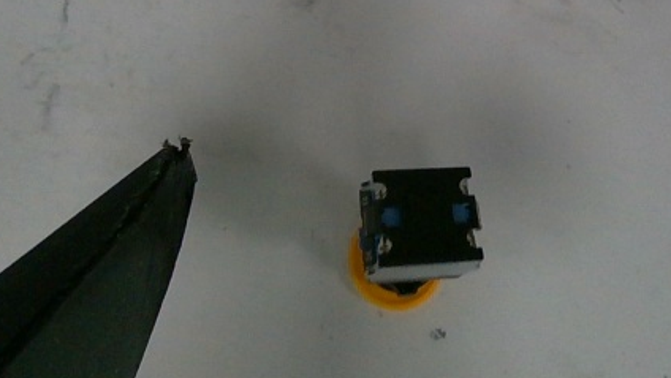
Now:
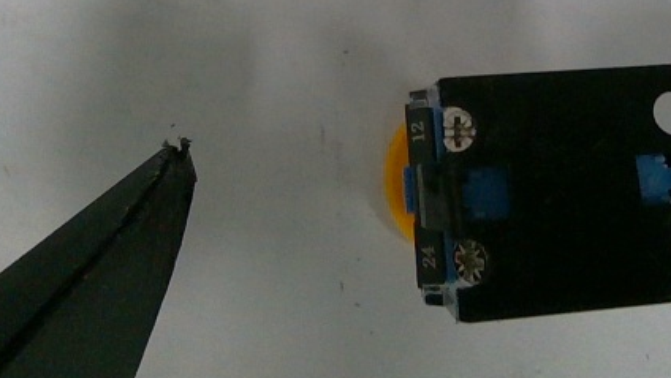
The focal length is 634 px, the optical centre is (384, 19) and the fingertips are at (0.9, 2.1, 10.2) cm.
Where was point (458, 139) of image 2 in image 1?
[380, 195]
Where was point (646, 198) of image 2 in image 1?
[456, 220]
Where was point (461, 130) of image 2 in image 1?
[381, 192]
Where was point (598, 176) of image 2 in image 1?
[438, 212]
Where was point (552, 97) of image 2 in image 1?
[418, 178]
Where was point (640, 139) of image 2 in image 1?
[454, 197]
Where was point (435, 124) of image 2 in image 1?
[372, 194]
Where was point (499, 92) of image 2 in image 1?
[396, 176]
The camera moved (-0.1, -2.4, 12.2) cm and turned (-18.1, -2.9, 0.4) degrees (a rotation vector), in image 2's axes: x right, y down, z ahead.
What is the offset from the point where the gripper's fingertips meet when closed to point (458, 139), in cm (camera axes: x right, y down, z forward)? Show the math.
Match in image 1: (380, 195)
Lens distortion: small
Without the rotation = (380, 195) rotated by (18.1, 2.9, -0.4) degrees = (412, -10)
Parallax in y = -10 - 139 = -149 px
Pixels from centre = -10 - 19 = -29 px
Depth = (focal length · move down - pixels from centre · move ahead) / parallax = (634 · (-2.4) - (-29) · 12.2) / (-149) = (-1521.6 - (-353.8)) / (-149) = -1167.8 / (-149) = 7.8 cm
Right of the camera = (x - centre x) · depth / focal length = (458 - 384) · 7.8 / 634 = 0.9 cm
Down from the camera = (y - centre y) · depth / focal length = (139 - 19) · 7.8 / 634 = 1.5 cm
Offset = (right, down, depth) - fingertips = (0.9, 1.5, 7.8) - (0.9, 2.1, 10.2) = (0.0, -0.6, -2.4) cm
Would closing now pinch that exact spot? maybe
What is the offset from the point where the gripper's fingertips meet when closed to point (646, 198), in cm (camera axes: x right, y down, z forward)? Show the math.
Match in image 1: (456, 220)
Lens distortion: small
Without the rotation = (456, 220) rotated by (18.1, 2.9, -0.4) degrees = (485, 13)
Parallax in y = 13 - 198 = -185 px
Pixels from centre = 13 - 19 = -6 px
Depth = (focal length · move down - pixels from centre · move ahead) / parallax = (634 · (-2.4) - (-6) · 12.2) / (-185) = (-1521.6 - (-73.2)) / (-185) = -1448.4 / (-185) = 7.8 cm
Right of the camera = (x - centre x) · depth / focal length = (646 - 384) · 7.8 / 634 = 3.2 cm
Down from the camera = (y - centre y) · depth / focal length = (198 - 19) · 7.8 / 634 = 2.2 cm
Offset = (right, down, depth) - fingertips = (3.2, 2.2, 7.8) - (0.9, 2.1, 10.2) = (2.3, 0.1, -2.4) cm
Would closing now pinch that exact spot? maybe
